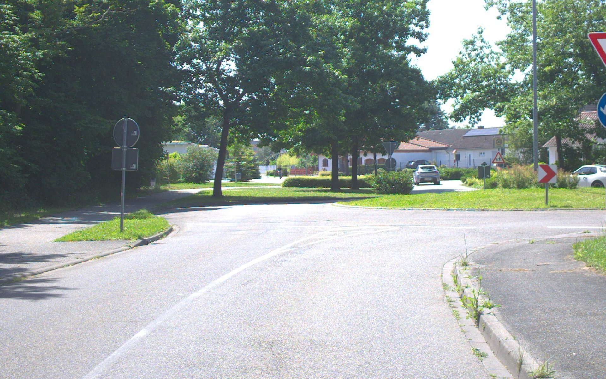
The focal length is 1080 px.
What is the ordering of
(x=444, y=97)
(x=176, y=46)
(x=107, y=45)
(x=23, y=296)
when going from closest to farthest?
(x=23, y=296) → (x=107, y=45) → (x=176, y=46) → (x=444, y=97)

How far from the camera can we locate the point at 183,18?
129ft

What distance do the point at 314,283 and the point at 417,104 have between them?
45.0m

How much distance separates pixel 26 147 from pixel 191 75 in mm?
11018

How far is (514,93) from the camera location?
5813 cm

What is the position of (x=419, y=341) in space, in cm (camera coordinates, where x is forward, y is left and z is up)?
(950, -105, -136)

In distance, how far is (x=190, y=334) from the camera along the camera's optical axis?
974 centimetres

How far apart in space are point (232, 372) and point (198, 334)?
1.86m

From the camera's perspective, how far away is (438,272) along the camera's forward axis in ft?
50.6

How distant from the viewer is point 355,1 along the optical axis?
191 feet

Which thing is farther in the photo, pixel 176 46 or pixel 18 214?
pixel 176 46

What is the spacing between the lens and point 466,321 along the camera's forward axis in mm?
10701

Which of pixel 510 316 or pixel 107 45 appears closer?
pixel 510 316

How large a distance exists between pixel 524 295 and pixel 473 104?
51.5m

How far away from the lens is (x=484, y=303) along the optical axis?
33.4 feet

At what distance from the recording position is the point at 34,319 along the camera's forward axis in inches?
443

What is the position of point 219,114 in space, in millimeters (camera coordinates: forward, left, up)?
(48428, 3652, 3184)

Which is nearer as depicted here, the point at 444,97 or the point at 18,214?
the point at 18,214

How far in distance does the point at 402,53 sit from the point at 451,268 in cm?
5254

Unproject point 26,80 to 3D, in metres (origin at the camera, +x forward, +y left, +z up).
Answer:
(29.82, 7.59, 2.88)

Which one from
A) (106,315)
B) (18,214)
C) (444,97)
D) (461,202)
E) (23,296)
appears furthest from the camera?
(444,97)

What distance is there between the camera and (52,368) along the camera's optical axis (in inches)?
327

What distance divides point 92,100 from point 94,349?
97.2 feet
